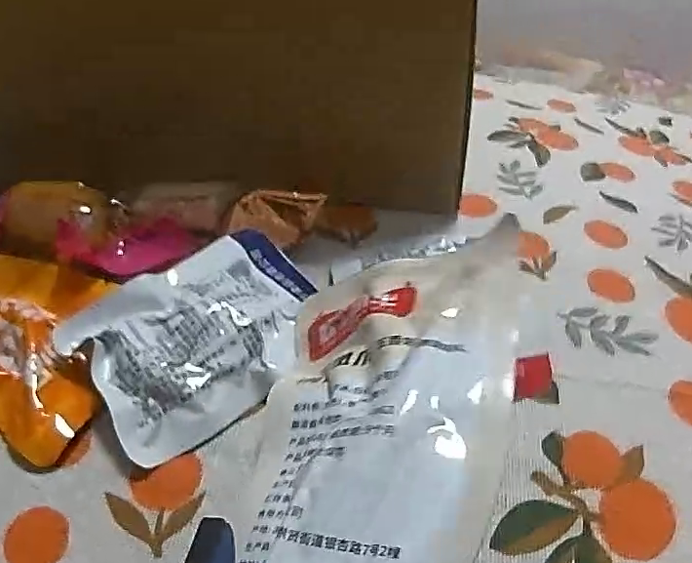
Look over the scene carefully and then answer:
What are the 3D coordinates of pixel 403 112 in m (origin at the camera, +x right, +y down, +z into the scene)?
(0.023, -0.067, 0.230)

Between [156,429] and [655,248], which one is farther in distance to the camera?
[655,248]

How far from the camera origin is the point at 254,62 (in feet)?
0.733

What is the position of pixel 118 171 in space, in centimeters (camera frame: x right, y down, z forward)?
(-10.5, -5.4, 26.5)

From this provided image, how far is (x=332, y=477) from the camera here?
98mm

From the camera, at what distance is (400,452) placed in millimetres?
97

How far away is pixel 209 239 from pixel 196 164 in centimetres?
4.2

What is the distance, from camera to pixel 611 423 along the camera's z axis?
16.8 cm

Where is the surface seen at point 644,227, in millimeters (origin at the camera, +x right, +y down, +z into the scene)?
(139, -29, 256)

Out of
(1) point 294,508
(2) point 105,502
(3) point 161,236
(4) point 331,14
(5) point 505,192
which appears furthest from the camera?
(5) point 505,192

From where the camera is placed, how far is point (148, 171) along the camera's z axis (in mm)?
264

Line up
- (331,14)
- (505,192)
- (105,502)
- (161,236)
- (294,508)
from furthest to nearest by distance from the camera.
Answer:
(505,192), (161,236), (331,14), (105,502), (294,508)

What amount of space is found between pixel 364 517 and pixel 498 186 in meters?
0.219

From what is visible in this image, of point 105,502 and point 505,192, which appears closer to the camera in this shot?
point 105,502

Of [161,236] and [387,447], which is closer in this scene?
[387,447]

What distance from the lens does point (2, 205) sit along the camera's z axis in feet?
0.705

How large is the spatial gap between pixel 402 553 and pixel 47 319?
149mm

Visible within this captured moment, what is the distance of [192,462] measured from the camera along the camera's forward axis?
15.9cm

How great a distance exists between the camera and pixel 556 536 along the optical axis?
13.9 centimetres

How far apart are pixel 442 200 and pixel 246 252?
0.297ft

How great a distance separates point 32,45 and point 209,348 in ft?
0.551

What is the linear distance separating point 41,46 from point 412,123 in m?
0.162

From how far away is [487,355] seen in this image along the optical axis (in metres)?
0.111
